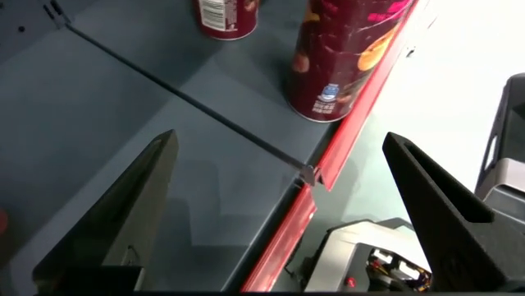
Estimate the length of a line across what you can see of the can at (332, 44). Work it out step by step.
Actual size ≈ 6.0 cm
Edge pixels: (301, 27), (373, 67)
Apparent size = √((373 - 301)² + (67 - 27)²) = 82 px
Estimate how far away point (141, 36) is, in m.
0.284
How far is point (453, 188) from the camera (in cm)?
9.1
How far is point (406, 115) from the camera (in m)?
1.387
